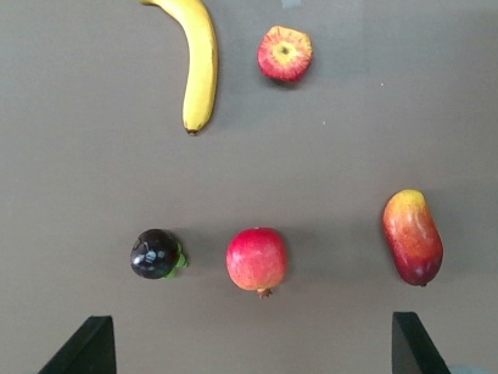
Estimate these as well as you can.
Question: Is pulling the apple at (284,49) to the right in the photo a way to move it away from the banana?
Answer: yes

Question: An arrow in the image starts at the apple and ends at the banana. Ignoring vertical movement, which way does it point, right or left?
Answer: left

